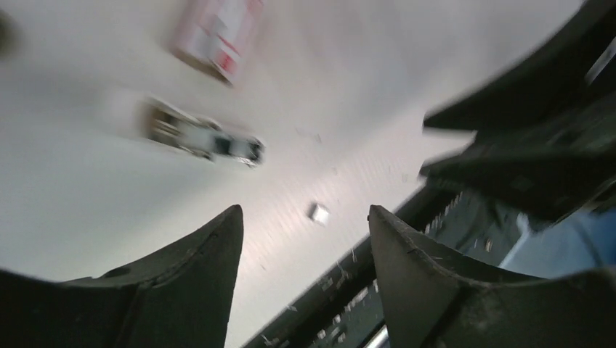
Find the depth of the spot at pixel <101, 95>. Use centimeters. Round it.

18cm.

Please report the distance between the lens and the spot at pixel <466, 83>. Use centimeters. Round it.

34cm.

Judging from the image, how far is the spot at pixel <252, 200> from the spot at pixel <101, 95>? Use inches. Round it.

4in.

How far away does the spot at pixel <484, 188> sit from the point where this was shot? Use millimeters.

190mm.

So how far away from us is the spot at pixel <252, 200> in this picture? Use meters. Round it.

0.23m.

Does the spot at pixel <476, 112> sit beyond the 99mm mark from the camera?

Yes.

